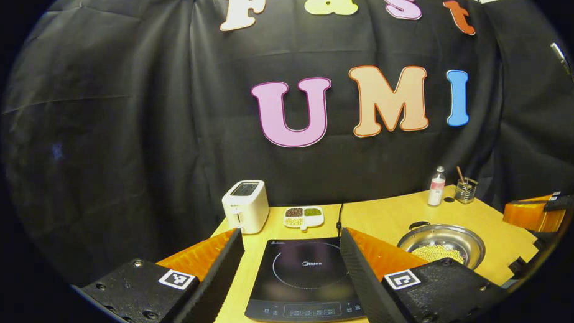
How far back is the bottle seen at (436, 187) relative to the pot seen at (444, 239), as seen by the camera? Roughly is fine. 214 millimeters
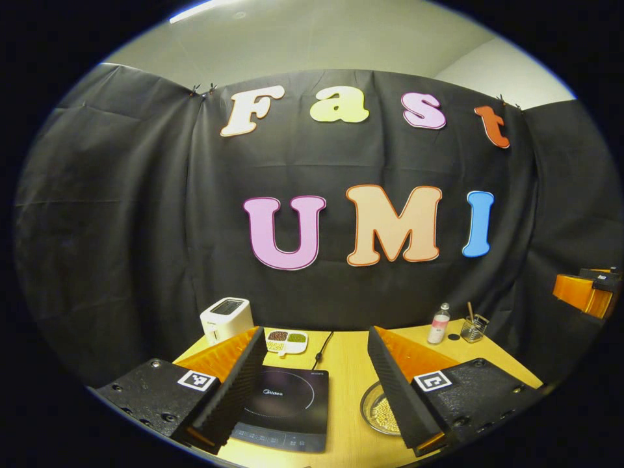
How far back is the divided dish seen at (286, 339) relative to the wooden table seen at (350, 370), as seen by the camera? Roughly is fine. 178 millimeters
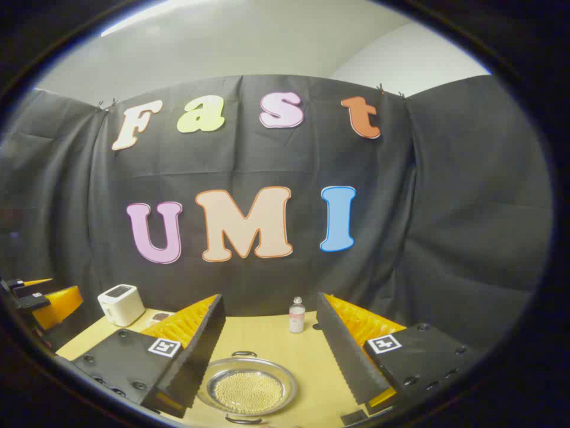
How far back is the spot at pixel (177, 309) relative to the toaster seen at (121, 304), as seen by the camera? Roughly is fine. 211 millimeters
